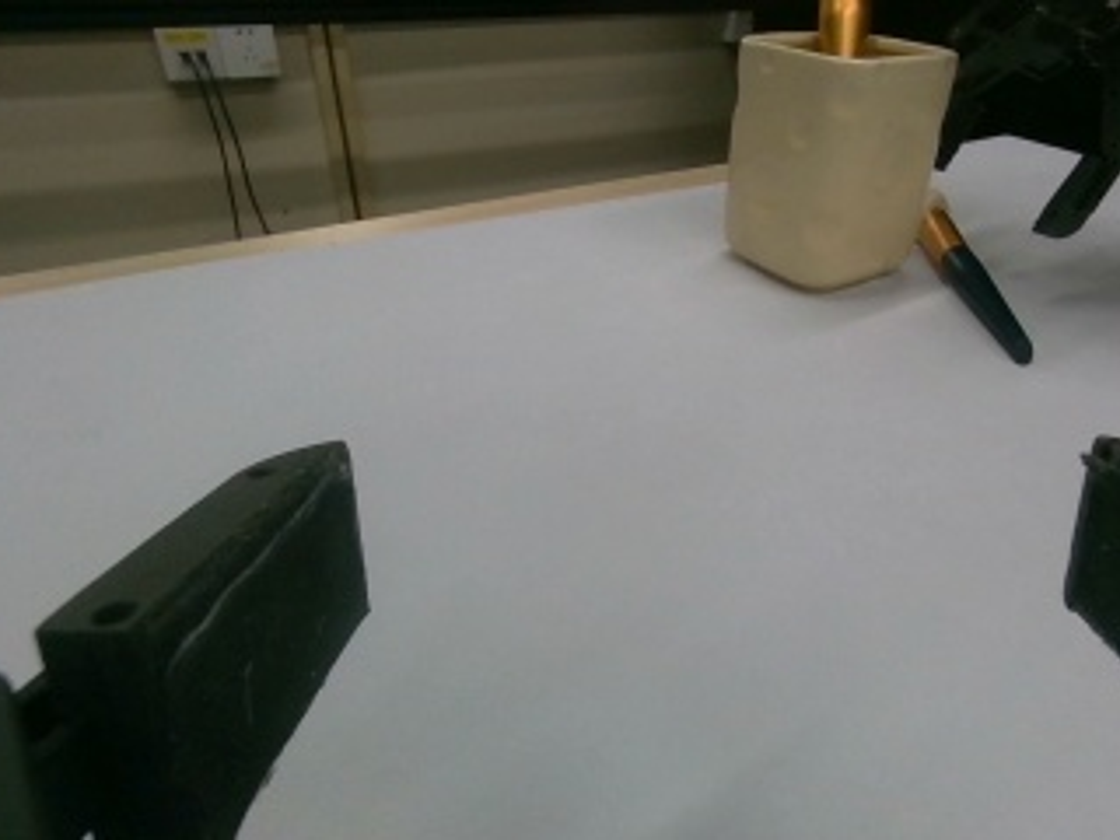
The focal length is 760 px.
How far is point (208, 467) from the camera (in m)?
0.252
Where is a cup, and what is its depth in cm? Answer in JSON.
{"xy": [841, 159], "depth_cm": 34.0}
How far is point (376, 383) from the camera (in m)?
0.299
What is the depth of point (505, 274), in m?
0.389
